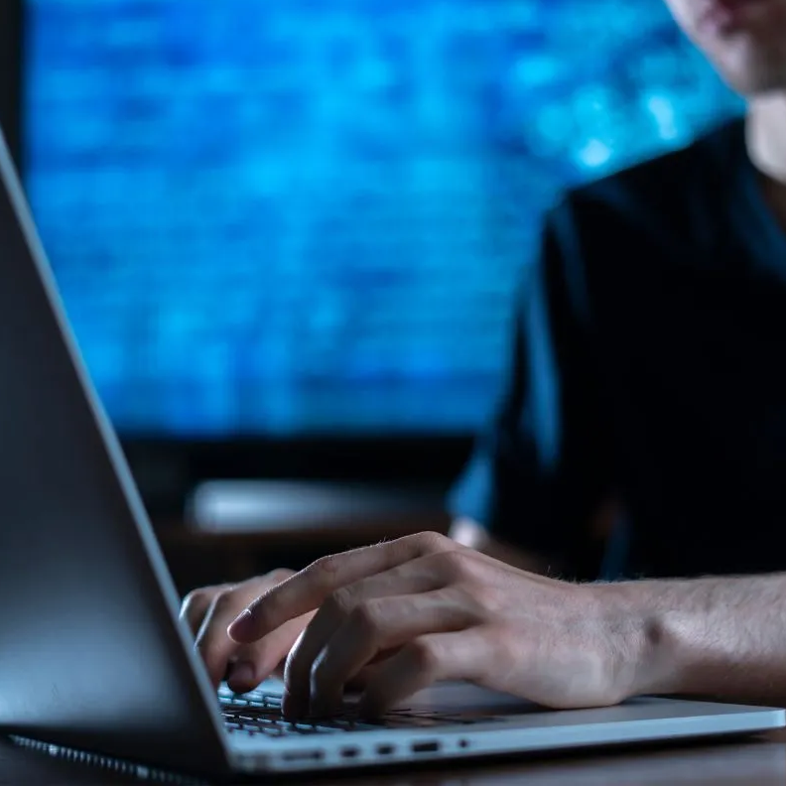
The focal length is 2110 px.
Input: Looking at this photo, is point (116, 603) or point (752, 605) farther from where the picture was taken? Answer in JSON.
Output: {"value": "point (752, 605)"}
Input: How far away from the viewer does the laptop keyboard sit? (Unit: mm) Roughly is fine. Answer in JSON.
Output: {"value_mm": 800}
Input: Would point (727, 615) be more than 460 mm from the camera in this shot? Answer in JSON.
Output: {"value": true}
